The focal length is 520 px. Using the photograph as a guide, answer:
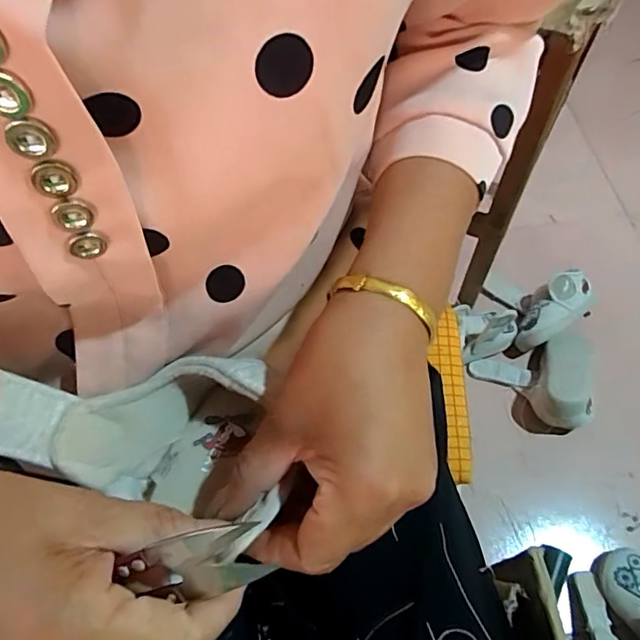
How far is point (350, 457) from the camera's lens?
0.600ft

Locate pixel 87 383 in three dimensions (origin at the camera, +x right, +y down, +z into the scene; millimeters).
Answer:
(-106, 30, 238)

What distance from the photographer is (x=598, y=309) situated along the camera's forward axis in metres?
0.79

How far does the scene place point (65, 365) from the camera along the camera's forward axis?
0.809 feet

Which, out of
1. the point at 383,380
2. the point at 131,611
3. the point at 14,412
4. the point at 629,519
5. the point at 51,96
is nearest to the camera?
the point at 51,96

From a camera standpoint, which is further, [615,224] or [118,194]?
[615,224]

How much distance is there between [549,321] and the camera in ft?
2.37

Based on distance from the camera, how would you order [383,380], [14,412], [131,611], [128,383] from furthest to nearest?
[128,383] > [14,412] > [383,380] > [131,611]

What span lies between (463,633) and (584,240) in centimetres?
77.0

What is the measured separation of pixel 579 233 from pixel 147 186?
0.85 m

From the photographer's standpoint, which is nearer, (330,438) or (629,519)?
(330,438)

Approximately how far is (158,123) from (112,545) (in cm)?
14.3

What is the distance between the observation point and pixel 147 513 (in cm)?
19.3

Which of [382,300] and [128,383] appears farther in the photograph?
[128,383]

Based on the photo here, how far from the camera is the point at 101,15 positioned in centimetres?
13.1

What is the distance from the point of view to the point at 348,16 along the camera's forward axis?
0.16 m

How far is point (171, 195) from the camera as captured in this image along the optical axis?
0.18 m

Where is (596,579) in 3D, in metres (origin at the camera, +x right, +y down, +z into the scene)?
(0.328, 0.309, 0.600)

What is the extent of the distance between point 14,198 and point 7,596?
0.395 feet

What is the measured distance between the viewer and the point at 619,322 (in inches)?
30.50

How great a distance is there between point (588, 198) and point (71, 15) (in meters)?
0.93

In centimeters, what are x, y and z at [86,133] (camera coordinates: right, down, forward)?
(-6.5, -5.1, 14.7)
